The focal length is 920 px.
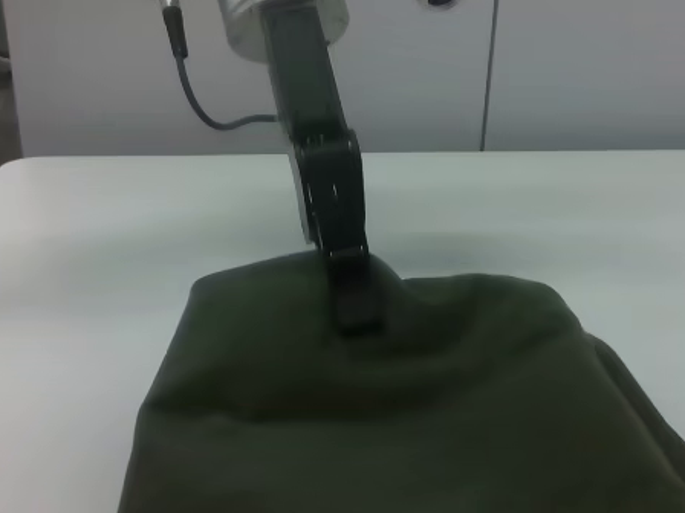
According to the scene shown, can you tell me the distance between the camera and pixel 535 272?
56.2 cm

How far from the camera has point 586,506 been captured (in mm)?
343

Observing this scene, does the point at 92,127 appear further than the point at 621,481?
Yes

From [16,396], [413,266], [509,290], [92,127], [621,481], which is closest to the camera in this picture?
[621,481]

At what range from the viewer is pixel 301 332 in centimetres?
44.4

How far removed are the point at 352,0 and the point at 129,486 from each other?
0.538 m

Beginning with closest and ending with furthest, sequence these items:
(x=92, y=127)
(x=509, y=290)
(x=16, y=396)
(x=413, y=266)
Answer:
1. (x=16, y=396)
2. (x=509, y=290)
3. (x=413, y=266)
4. (x=92, y=127)

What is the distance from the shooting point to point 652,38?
32.25 inches

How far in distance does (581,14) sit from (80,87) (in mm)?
431

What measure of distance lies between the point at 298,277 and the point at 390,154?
1.020 ft

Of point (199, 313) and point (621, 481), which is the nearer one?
point (621, 481)

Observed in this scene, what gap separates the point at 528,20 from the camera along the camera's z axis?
31.67 inches

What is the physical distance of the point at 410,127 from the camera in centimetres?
83.1

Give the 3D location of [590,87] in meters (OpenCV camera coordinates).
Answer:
(0.223, -0.152, 0.833)

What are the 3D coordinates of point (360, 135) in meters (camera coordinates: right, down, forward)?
(0.016, -0.108, 0.829)

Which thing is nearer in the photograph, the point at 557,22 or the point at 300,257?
the point at 300,257

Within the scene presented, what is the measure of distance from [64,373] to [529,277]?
27.1 centimetres

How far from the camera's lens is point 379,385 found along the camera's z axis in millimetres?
413

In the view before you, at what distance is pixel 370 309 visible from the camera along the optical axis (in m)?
0.458

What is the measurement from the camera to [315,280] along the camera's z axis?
49.2 centimetres

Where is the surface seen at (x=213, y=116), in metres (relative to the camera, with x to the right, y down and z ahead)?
(-0.111, -0.121, 0.810)

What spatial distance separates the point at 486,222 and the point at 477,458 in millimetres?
295

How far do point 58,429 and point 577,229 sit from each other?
37.5cm
